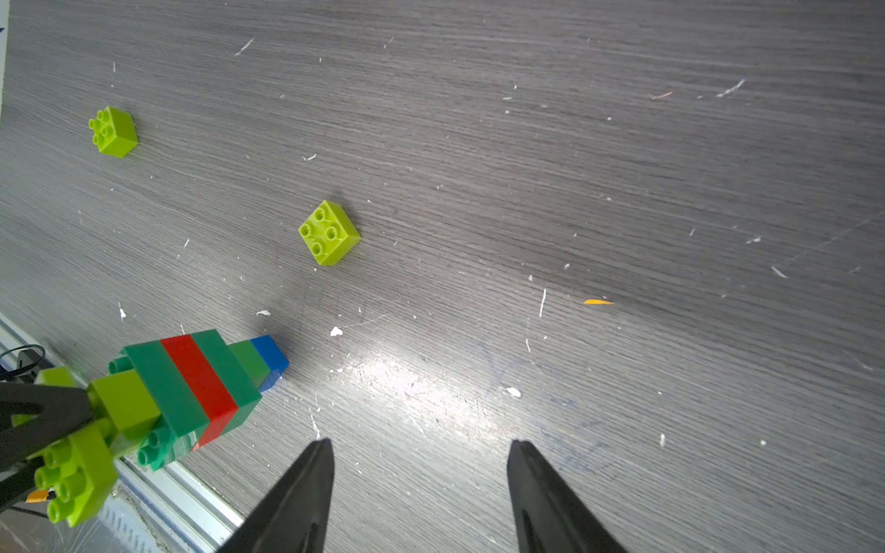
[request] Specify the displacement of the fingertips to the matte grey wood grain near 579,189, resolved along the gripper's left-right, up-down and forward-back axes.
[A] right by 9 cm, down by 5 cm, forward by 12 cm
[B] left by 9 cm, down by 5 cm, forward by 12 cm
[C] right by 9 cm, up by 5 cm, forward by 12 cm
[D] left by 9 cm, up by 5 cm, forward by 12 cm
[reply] C
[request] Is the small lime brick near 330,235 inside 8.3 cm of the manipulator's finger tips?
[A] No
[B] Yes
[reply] A
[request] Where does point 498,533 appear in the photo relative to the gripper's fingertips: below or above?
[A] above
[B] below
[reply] B
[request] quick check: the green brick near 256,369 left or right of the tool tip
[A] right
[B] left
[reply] B
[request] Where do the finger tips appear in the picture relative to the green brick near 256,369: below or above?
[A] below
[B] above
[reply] A
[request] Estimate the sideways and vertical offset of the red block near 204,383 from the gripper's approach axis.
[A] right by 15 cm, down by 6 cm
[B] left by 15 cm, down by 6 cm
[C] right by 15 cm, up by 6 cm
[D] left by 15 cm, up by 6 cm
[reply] B
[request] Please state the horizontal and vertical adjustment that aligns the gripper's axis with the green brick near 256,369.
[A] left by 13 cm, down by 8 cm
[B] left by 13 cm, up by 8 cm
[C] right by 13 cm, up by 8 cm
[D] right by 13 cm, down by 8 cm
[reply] A
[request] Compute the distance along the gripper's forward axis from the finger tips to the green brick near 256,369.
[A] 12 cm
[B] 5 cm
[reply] A
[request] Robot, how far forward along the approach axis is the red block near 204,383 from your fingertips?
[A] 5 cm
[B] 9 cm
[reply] B
